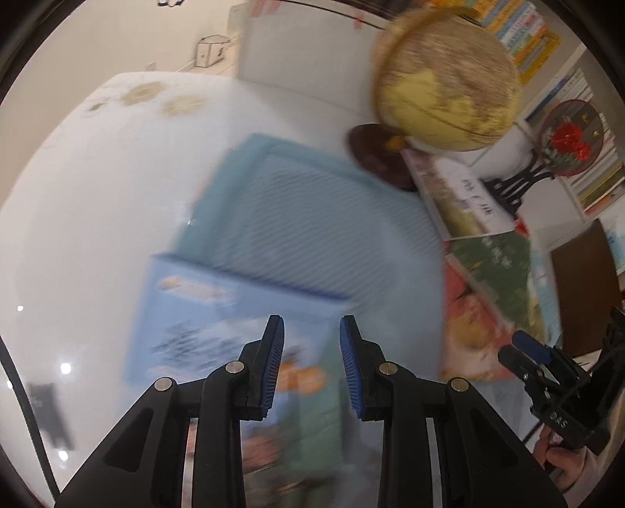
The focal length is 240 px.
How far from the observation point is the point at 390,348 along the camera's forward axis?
20.4 cm

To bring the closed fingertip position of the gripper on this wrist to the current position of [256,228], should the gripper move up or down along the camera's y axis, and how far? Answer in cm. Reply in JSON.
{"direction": "up", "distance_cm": 6.4}

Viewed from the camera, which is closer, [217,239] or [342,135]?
[217,239]

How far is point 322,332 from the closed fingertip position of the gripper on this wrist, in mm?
64

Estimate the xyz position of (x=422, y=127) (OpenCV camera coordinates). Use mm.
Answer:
(115, -135, 198)

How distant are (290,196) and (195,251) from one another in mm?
109

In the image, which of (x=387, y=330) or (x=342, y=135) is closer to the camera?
(x=387, y=330)

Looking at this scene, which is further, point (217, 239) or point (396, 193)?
point (396, 193)

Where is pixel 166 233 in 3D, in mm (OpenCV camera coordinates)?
(-130, -24, 191)

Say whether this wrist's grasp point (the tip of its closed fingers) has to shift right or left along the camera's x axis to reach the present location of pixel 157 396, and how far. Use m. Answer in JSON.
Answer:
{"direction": "left", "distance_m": 0.050}

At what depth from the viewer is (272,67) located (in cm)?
30.1

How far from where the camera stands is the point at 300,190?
0.246 metres

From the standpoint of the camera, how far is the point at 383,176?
0.290m

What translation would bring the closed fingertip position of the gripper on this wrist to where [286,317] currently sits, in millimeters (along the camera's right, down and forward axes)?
(-18, 10, 54)

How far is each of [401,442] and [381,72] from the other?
259mm

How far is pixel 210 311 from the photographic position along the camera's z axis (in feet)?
0.554

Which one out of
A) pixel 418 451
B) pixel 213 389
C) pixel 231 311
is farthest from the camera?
pixel 231 311

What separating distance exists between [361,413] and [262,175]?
234 millimetres

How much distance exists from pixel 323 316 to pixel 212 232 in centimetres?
12.1

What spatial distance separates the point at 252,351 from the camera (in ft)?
0.291

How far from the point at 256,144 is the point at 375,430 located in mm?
325

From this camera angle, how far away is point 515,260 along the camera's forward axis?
0.293m

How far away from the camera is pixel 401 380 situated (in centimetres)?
6.8

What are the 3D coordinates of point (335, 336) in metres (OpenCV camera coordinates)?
(0.022, 0.063, 0.191)

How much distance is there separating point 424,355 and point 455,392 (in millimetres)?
174

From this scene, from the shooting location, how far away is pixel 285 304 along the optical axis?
19.1cm

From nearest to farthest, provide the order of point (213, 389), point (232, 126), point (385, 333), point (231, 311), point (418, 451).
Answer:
point (418, 451) < point (213, 389) < point (231, 311) < point (385, 333) < point (232, 126)
